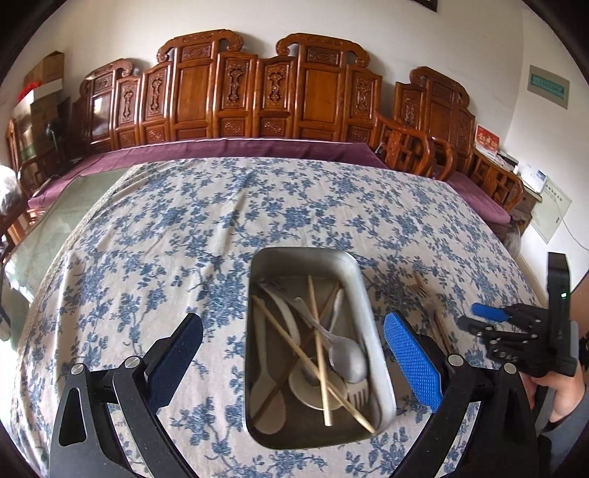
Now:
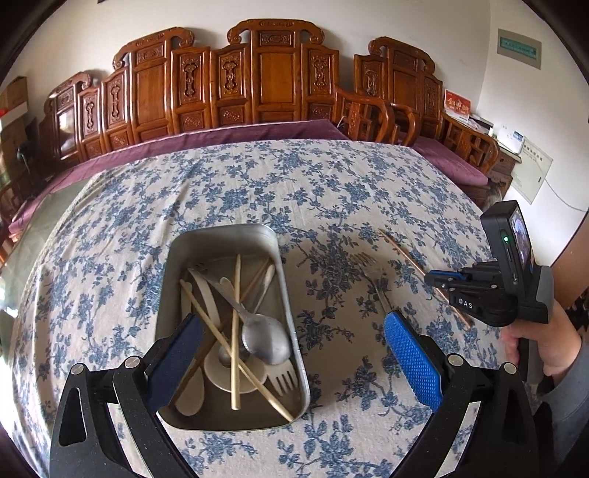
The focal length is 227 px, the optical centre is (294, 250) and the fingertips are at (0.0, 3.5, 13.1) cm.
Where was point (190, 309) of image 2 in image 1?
[265, 325]
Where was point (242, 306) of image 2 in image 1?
[321, 327]
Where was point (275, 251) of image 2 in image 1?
[352, 278]
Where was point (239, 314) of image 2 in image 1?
[321, 335]
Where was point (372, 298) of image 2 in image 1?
[424, 326]
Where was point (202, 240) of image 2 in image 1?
[280, 258]
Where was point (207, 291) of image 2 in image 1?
[286, 310]
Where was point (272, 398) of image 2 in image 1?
[357, 413]
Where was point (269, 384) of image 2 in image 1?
[349, 400]
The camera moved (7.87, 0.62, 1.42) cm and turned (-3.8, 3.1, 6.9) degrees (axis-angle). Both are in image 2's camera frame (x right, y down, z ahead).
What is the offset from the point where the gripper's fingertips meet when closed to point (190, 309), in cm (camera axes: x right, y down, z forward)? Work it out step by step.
Same point in image 1: (265, 325)
Lens distortion: too large to triangulate
Depth ≈ 22.6 cm
Right of the camera ≈ -11.4 cm
Down from the camera ≈ 6.5 cm
Offset = (right, down, depth) − fingertips = (-11.4, 6.5, 22.6) − (0.0, 3.5, 13.1) = (-11.4, 3.0, 9.5) cm
Would the fingertips close on that exact spot? no
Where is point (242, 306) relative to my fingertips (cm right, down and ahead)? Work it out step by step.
Same point in image 1: (321, 327)
Lens distortion: small
With the camera's turn undone = (321, 327) rotated by (3.8, -3.1, -6.9) degrees = (316, 307)
Parallax in x = 316 − 242 = 74 px
Pixels from centre = 316 − 294 = 22 px
Depth = (focal length × move right − pixels from centre × move ahead) / parallax = (227 × 7.87 − 22 × 1.42) / 74 = (1786.49 − 31.24) / 74 = 1755.25 / 74 = 23.7 cm
Right of the camera ≈ -5.6 cm
Down from the camera ≈ 6.1 cm
Offset = (right, down, depth) − fingertips = (-5.6, 6.1, 23.7) − (0.0, 3.5, 13.1) = (-5.6, 2.6, 10.6) cm
Would the fingertips close on that exact spot? no
